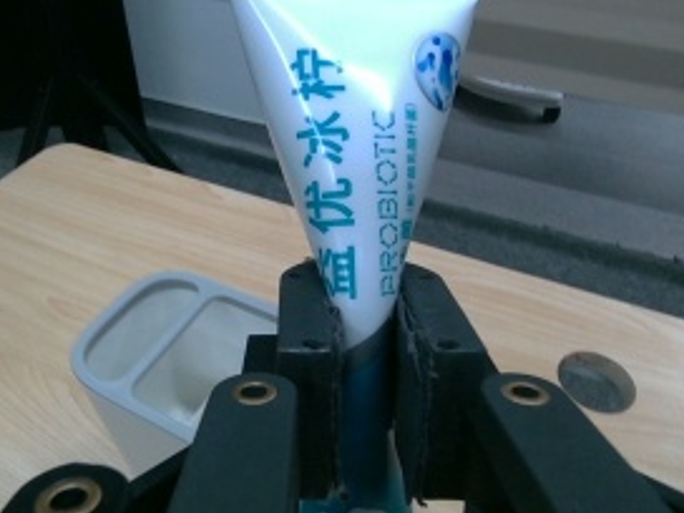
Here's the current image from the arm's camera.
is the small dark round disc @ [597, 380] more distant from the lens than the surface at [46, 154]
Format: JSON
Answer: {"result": false}
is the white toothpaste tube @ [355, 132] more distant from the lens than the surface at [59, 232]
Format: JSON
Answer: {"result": false}
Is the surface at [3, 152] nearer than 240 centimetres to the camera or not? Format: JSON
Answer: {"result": true}
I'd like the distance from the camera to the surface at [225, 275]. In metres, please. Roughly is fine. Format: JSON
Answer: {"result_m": 0.43}
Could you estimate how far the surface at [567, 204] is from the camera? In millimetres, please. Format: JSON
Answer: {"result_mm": 1491}
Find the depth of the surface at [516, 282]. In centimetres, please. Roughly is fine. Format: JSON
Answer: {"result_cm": 44}
